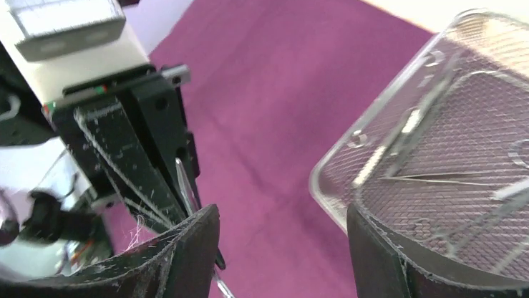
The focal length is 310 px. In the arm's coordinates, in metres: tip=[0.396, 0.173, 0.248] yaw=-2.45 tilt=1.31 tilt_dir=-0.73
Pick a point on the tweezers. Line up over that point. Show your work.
Tweezers: at (442, 178)
Going straight down, the gripper lands at: (385, 260)
Gap right in the image ≈ 0.071 m
Gap up in the image ≈ 0.081 m
Image right, in the arm's axes = (cos(yaw), sin(yaw)) = (cos(-2.45), sin(-2.45)) = (-0.770, -0.638)
Image up, in the arm's axes = (-sin(yaw), cos(yaw)) = (0.638, -0.770)
Move = gap right × image right + gap up × image up = 0.071 × (-0.770, -0.638) + 0.081 × (0.638, -0.770) = (-0.003, -0.108) m
Goal = tip + move = (0.396, 0.173) + (-0.003, -0.108) = (0.393, 0.065) m
Distance to move = √((-0.003)² + (-0.108)²) = 0.108 m
Lined up before moving (within 0.02 m)? 0.108 ≥ 0.02, so no
